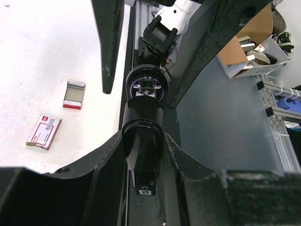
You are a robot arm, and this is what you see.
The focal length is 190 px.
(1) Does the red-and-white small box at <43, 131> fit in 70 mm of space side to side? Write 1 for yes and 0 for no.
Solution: 1
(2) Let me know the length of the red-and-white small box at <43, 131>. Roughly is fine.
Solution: Approximately 63 mm.
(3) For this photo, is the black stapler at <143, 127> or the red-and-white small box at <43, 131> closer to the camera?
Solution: The black stapler.
